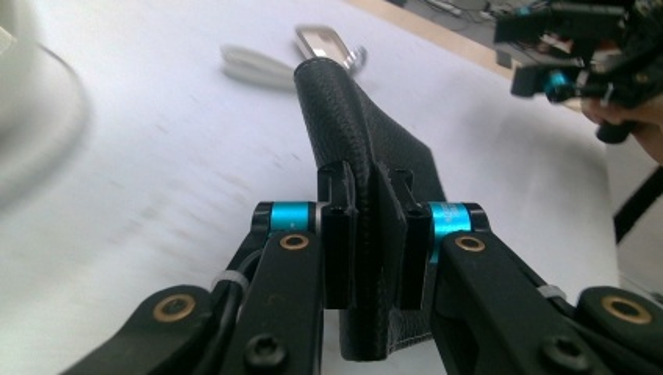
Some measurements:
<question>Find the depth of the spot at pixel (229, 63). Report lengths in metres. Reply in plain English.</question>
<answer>The z-distance from the camera to the spot at pixel (229, 63) is 0.267 metres.</answer>
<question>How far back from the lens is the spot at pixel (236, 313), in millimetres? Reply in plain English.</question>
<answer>The camera sees the spot at pixel (236, 313) at a depth of 64 millimetres.</answer>
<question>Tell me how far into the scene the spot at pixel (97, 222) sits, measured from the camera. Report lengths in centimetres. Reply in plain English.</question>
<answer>The spot at pixel (97, 222) appears at a camera distance of 17.2 centimetres.</answer>
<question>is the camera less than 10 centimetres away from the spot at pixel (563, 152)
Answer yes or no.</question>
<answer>No.</answer>
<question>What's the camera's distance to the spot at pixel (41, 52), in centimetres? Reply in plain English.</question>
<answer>From the lens, the spot at pixel (41, 52) is about 22.5 centimetres away.</answer>
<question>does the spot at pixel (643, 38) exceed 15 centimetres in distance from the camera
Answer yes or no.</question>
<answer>Yes.</answer>
